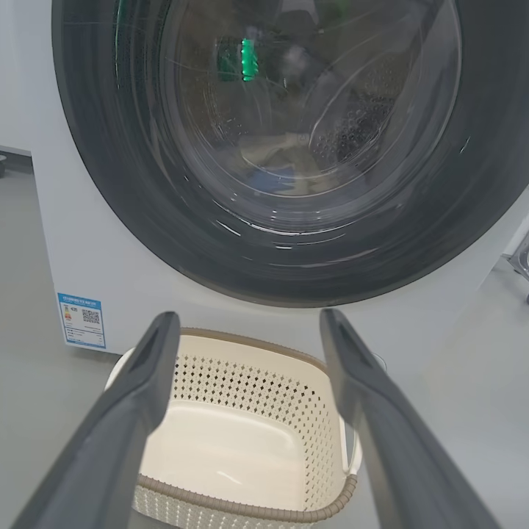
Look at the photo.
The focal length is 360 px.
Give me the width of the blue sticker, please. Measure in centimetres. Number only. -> 6.2
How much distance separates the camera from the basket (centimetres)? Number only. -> 49.5
